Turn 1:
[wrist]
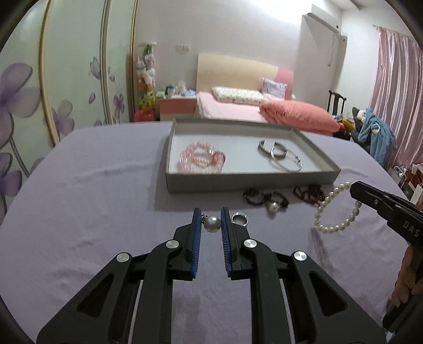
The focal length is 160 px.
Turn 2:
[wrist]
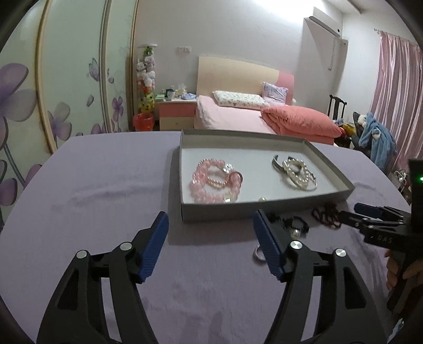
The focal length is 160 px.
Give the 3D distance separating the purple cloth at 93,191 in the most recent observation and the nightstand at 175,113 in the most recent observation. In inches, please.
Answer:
approximately 70.1 in
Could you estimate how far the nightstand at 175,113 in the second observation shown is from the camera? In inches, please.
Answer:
approximately 71.7 in
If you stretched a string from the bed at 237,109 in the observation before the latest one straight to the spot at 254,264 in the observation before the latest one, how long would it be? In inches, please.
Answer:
approximately 65.6 in
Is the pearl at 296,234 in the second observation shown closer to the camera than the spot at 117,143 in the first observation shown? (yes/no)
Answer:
yes
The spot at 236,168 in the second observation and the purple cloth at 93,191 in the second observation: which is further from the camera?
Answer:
the spot at 236,168 in the second observation
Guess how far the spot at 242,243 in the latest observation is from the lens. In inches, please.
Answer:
approximately 6.9 in
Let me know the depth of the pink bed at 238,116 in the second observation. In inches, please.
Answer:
approximately 59.7 in
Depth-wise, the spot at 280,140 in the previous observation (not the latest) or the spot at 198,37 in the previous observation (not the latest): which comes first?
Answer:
the spot at 280,140 in the previous observation (not the latest)
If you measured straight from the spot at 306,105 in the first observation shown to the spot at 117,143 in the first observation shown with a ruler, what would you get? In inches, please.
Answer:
approximately 62.1 in
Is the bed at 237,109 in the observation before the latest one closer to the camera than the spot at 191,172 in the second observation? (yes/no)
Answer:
no
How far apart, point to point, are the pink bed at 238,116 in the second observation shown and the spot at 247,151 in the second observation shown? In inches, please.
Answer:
approximately 50.4 in
